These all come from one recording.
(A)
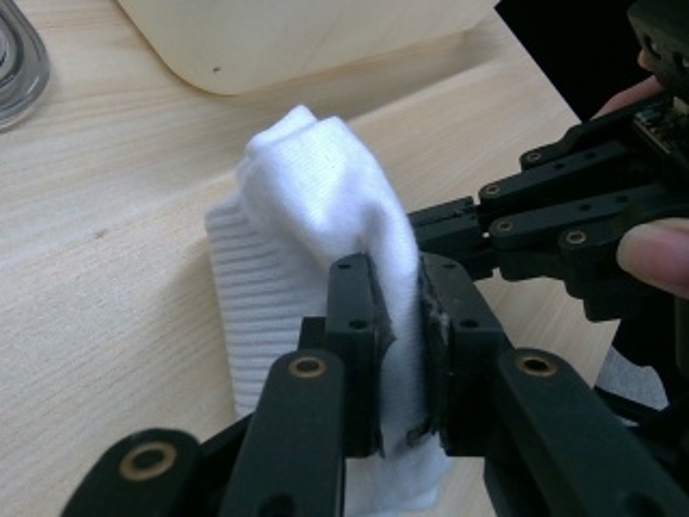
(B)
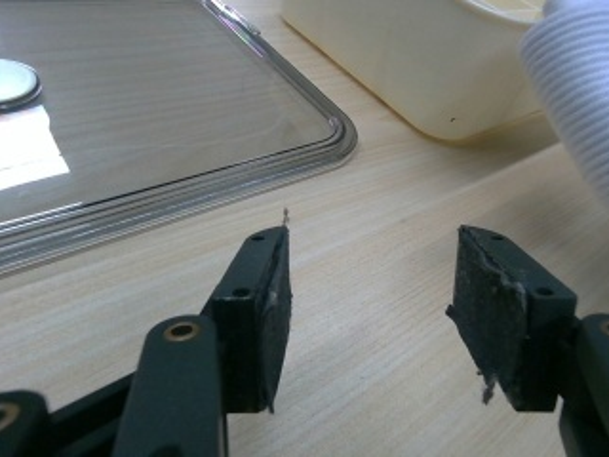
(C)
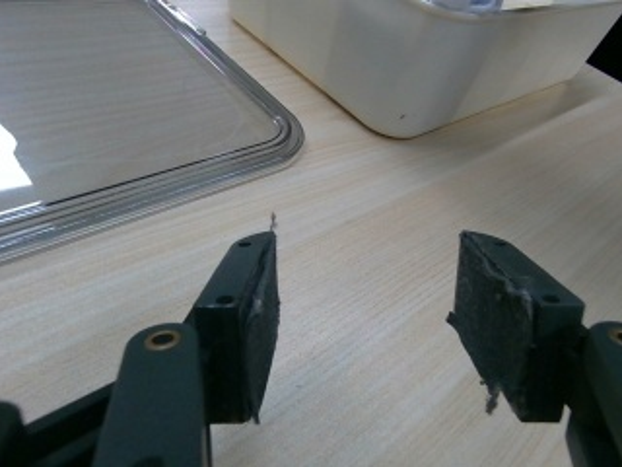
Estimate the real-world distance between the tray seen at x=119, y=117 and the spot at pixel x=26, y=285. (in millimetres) about 99 millimeters
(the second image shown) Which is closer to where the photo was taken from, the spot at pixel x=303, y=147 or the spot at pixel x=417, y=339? the spot at pixel x=417, y=339
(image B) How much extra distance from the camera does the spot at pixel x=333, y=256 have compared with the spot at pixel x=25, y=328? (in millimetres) about 41 millimeters
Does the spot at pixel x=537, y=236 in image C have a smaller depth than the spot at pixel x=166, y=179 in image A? no
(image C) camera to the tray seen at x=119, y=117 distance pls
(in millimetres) about 209 millimeters
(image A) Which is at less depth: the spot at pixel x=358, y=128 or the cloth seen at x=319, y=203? the cloth seen at x=319, y=203
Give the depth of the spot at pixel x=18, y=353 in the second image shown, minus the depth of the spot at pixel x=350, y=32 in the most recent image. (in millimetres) -100 millimeters
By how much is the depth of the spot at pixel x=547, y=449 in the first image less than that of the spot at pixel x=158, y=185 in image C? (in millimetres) 134 millimeters
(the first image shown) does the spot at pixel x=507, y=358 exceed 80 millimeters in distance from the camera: no
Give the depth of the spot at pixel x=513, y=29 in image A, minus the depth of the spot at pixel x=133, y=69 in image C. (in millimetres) 200 millimeters
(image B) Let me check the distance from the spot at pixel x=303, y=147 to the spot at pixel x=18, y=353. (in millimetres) about 143 millimeters
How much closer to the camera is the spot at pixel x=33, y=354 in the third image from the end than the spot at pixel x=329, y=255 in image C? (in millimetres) 50 millimeters
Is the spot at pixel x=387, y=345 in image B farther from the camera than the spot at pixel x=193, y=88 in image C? no
